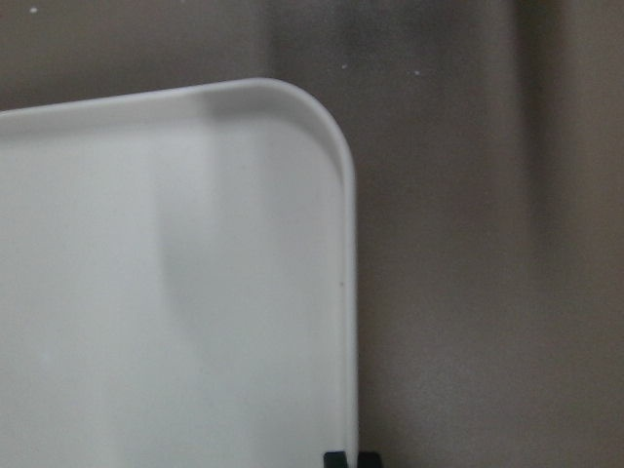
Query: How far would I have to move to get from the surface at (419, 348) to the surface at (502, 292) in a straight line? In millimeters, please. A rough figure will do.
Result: 52
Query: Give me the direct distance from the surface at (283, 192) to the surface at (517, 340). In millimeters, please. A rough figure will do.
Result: 144
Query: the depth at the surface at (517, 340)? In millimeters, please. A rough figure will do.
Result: 234
